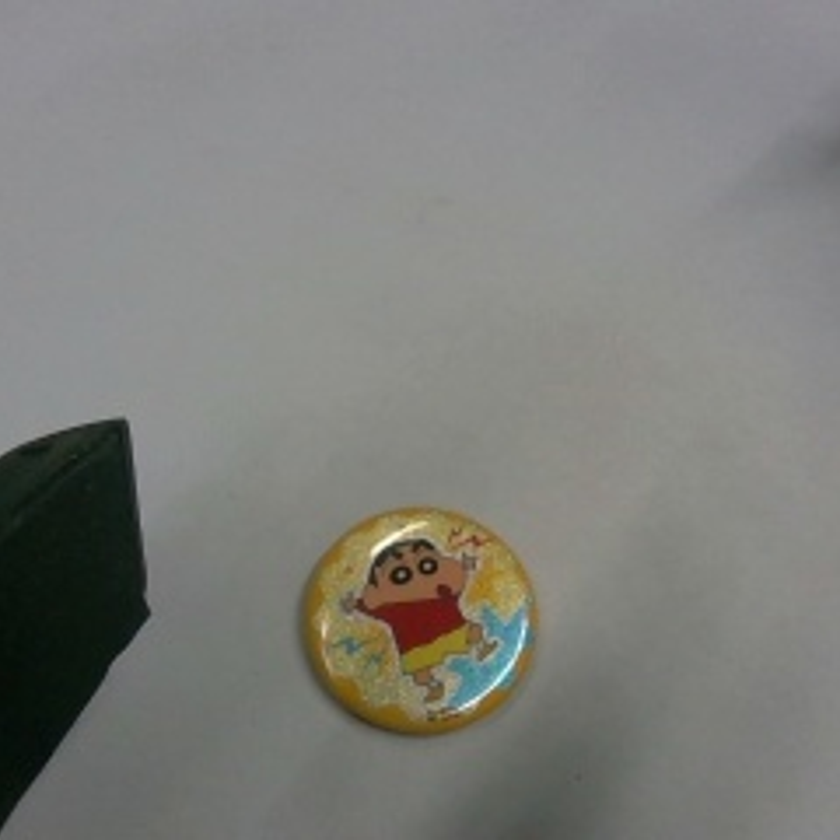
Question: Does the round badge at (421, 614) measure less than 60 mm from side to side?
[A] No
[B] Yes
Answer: B

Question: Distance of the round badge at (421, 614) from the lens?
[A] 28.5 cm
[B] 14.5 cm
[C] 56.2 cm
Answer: B

